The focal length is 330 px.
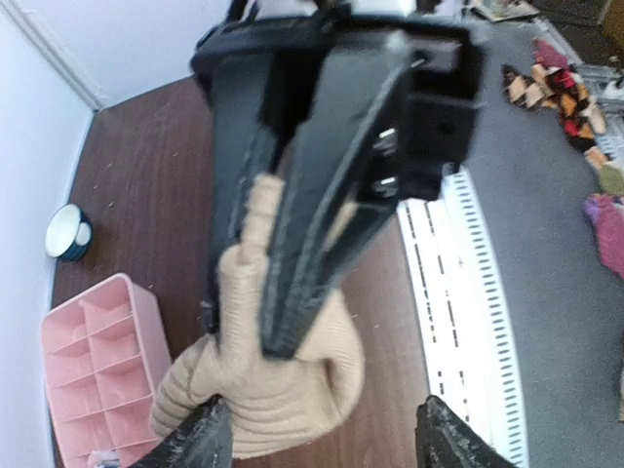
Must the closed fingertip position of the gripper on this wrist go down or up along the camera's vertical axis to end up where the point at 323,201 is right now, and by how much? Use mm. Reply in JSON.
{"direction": "up", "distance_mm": 63}

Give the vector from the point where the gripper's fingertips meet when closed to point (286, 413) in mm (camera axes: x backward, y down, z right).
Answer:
(2, -1, -12)

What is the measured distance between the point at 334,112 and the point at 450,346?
0.409 metres

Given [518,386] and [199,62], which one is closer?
[199,62]

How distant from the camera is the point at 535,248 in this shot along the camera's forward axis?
0.428 metres

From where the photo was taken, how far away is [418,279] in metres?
0.445

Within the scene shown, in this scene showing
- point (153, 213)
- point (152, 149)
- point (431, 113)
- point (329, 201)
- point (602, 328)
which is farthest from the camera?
point (152, 149)

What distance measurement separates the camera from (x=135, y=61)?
0.678m

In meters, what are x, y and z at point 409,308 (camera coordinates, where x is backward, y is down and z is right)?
(-0.433, 0.088, 0.122)

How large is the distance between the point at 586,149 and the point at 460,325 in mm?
423

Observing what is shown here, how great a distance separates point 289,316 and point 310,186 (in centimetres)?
3.1

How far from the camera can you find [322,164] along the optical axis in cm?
7.5

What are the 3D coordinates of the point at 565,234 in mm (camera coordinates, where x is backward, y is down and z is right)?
(-426, -15, 393)

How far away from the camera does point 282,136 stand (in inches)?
3.49

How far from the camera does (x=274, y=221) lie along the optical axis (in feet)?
0.251

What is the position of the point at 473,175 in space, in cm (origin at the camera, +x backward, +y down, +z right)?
(-48.7, -11.2, 24.8)

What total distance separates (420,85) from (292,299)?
7.9 cm

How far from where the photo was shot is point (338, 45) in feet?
0.263

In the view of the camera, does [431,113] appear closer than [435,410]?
No

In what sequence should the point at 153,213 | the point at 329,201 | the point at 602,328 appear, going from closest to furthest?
1. the point at 329,201
2. the point at 602,328
3. the point at 153,213

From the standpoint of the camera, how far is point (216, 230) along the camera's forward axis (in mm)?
80

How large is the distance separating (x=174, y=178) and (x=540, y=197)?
2.143 ft

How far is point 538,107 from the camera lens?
0.514m

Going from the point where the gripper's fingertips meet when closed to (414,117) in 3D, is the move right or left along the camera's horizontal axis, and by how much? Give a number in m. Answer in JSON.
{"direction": "right", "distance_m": 0.032}

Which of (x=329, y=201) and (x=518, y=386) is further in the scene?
(x=518, y=386)

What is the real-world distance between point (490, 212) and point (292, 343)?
47.3 cm

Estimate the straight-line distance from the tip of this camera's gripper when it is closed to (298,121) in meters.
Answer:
0.090
